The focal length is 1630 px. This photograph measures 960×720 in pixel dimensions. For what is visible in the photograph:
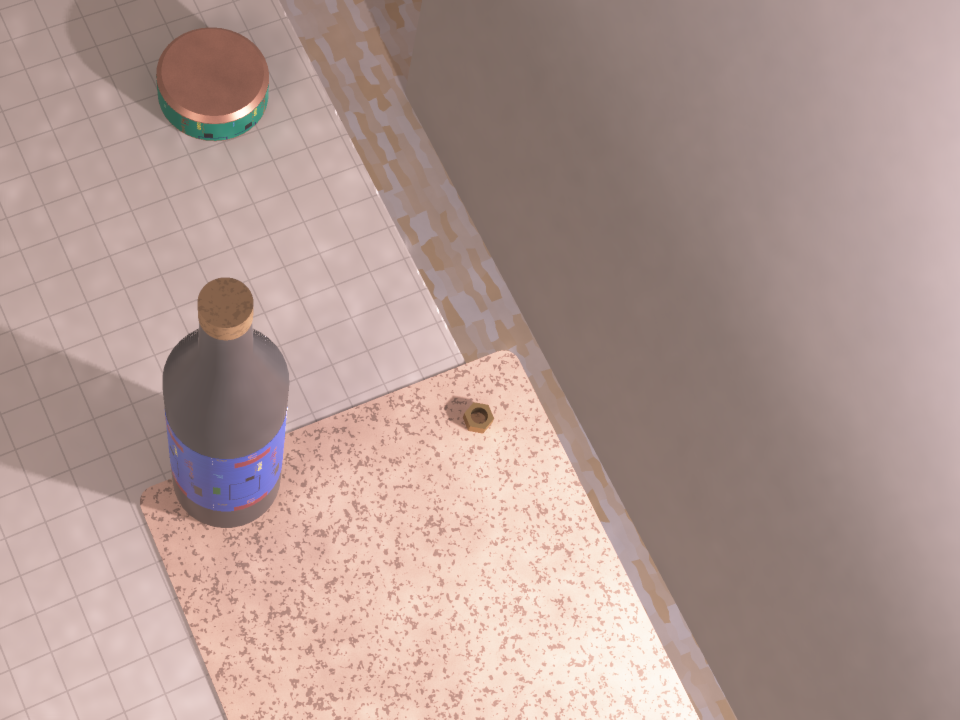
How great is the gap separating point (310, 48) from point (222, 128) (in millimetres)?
1087

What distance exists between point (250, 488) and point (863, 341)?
1.922ft

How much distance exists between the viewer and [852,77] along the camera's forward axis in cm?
126.1

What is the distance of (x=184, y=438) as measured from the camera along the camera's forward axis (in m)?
0.993

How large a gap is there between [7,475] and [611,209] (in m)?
0.834

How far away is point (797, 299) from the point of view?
147.3cm

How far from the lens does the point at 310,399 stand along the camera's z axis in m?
1.188

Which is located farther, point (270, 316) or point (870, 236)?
point (870, 236)

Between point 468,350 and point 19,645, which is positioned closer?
point 19,645

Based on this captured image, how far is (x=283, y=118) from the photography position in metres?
1.273

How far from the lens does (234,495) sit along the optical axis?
1.074 m

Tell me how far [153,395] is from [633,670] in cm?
39.3

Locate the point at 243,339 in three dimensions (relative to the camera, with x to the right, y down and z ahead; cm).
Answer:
(-13.1, -1.1, 90.2)

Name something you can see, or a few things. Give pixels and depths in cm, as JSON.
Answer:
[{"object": "nut", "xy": [482, 410], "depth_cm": 119.6}, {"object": "bottle", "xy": [225, 411], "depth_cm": 95.5}]

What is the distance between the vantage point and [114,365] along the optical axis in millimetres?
1177

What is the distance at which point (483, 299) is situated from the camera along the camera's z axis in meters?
2.181

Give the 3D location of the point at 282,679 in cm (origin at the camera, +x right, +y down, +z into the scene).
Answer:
(-13.4, 21.7, 110.8)

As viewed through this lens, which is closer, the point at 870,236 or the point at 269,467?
the point at 269,467
